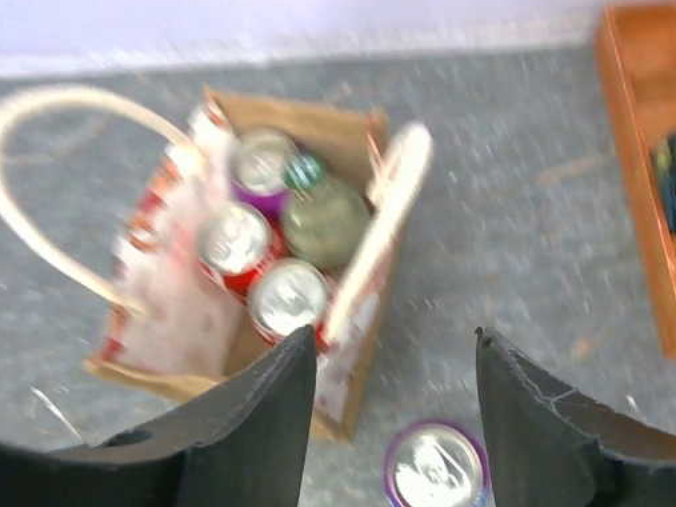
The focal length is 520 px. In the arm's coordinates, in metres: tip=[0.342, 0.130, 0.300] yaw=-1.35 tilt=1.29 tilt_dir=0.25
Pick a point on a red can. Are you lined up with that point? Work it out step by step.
Red can: at (239, 244)
Spot straight below the gripper: (426, 429)
Offset right in the image ~ -0.130 m
Offset up in the image ~ 0.129 m
Image right, in the arm's axes = (cos(yaw), sin(yaw)) = (cos(-1.35), sin(-1.35)) = (0.219, -0.976)
Image up, in the arm's axes = (-sin(yaw), cos(yaw)) = (0.976, 0.219)
Move = offset right * image right + offset up * image up = -0.130 * (0.219, -0.976) + 0.129 * (0.976, 0.219) = (0.097, 0.155) m
Goal = tip + move = (0.342, 0.130) + (0.097, 0.155) = (0.439, 0.285) m
Length of the move = sqrt(0.097**2 + 0.155**2) = 0.183 m
Lined up (within 0.02 m)? 0.183 >= 0.02, so no
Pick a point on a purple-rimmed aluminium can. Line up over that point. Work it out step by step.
Purple-rimmed aluminium can: at (435, 464)
Spot straight below the gripper: (426, 429)
Offset right in the image ~ 0.005 m
Offset up in the image ~ -0.021 m
Image right, in the arm's axes = (cos(yaw), sin(yaw)) = (cos(-1.35), sin(-1.35)) = (0.219, -0.976)
Image up, in the arm's axes = (-sin(yaw), cos(yaw)) = (0.976, 0.219)
Move = offset right * image right + offset up * image up = 0.005 * (0.219, -0.976) + (-0.021) * (0.976, 0.219) = (-0.019, -0.009) m
Goal = tip + move = (0.342, 0.130) + (-0.019, -0.009) = (0.323, 0.121) m
Length of the move = sqrt((-0.019)**2 + (-0.009)**2) = 0.021 m
Already lined up (within 0.02 m)? 0.021 >= 0.02, so no
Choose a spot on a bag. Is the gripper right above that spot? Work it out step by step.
Bag: at (180, 334)
Spot straight below the gripper: (426, 429)
Offset right in the image ~ -0.186 m
Offset up in the image ~ 0.077 m
Image right, in the arm's axes = (cos(yaw), sin(yaw)) = (cos(-1.35), sin(-1.35)) = (0.219, -0.976)
Image up, in the arm's axes = (-sin(yaw), cos(yaw)) = (0.976, 0.219)
Move = offset right * image right + offset up * image up = -0.186 * (0.219, -0.976) + 0.077 * (0.976, 0.219) = (0.034, 0.198) m
Goal = tip + move = (0.342, 0.130) + (0.034, 0.198) = (0.376, 0.328) m
Length of the move = sqrt(0.034**2 + 0.198**2) = 0.201 m
Lined up (within 0.02 m)? 0.201 >= 0.02, so no
